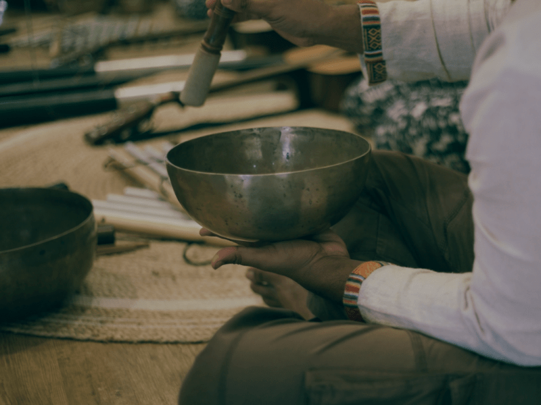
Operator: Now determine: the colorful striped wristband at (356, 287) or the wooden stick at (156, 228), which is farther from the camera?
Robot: The wooden stick.
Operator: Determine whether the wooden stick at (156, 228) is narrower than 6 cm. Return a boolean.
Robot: True
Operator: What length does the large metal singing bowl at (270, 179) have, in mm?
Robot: About 212 mm.
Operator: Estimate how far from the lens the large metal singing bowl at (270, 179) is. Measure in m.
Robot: About 0.816 m.
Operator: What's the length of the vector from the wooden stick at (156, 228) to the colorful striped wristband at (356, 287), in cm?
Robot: About 62.9 cm.
